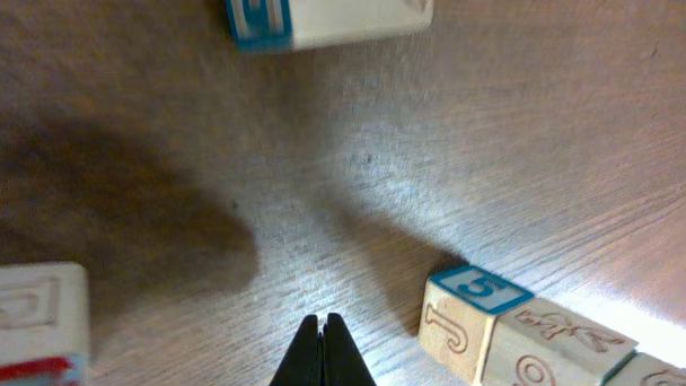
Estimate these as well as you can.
* **offset from gripper axis to the pale block at (556, 353):** 2.7 inches right, 0.5 inches down
* **forward reach from the fingertips to the pale block at (556, 353):** 0.2 inches
